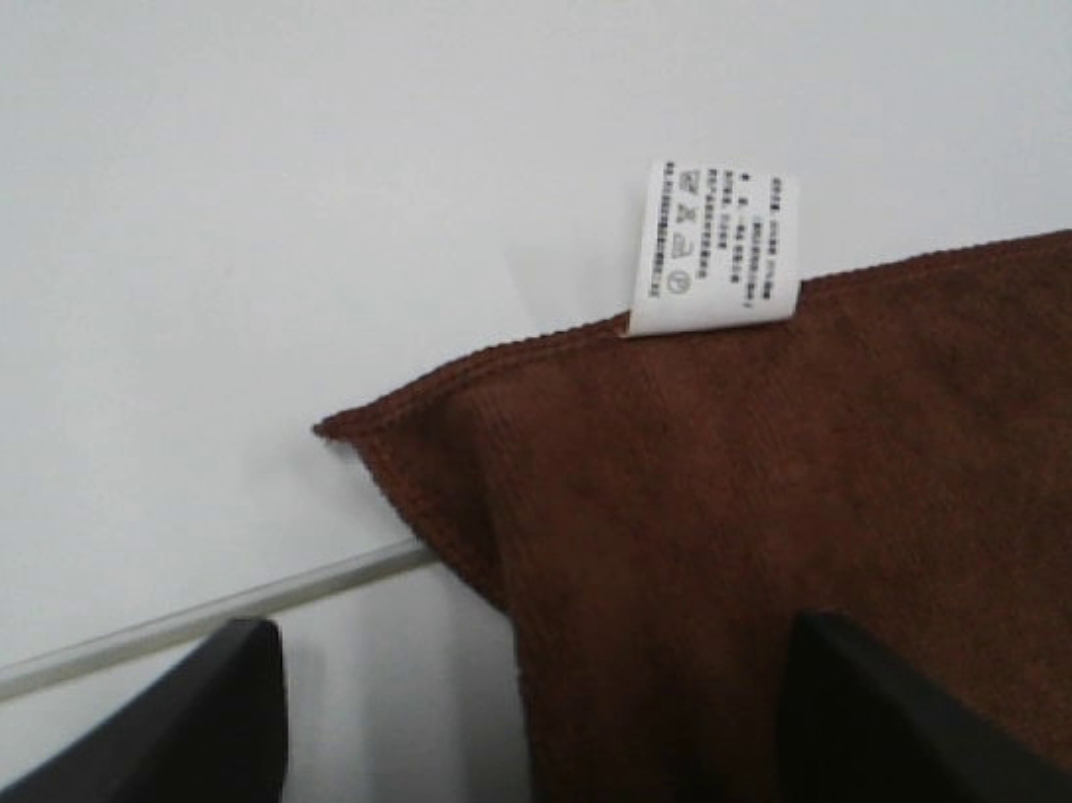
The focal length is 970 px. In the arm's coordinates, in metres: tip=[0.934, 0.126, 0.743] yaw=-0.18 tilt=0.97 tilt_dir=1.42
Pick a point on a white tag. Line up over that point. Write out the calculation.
White tag: at (711, 249)
Going straight down, the gripper lands at: (532, 715)
Gap right in the picture ≈ 0.030 m
Gap up in the picture ≈ 0.075 m
Picture right, in the arm's axes = (cos(yaw), sin(yaw)) = (cos(-0.18), sin(-0.18)) = (0.984, -0.179)
Picture up, in the arm's axes = (-sin(yaw), cos(yaw)) = (0.179, 0.984)
Move = gap right × picture right + gap up × picture up = 0.030 × (0.984, -0.179) + 0.075 × (0.179, 0.984) = (0.043, 0.068) m
Target = tip + move = (0.934, 0.126) + (0.043, 0.068) = (0.977, 0.194) m
Distance to move = √(0.043² + 0.068²) = 0.080 m
Lined up before the move (within 0.02 m)? 0.080 ≥ 0.02, so no
